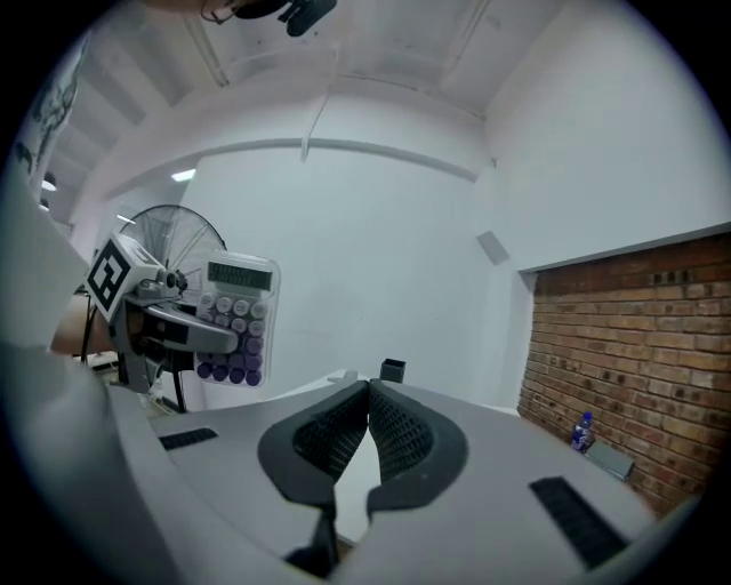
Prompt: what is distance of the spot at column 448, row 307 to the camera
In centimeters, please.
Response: about 107.2 centimeters

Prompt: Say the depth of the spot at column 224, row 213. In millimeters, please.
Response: about 1020 millimeters

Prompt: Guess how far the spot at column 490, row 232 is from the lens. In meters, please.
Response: about 0.977 meters

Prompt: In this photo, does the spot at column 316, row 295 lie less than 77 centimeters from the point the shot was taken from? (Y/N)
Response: N

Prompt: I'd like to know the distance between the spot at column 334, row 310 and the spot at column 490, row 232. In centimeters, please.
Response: about 114.9 centimeters

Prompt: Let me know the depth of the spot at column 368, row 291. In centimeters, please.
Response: about 105.0 centimeters

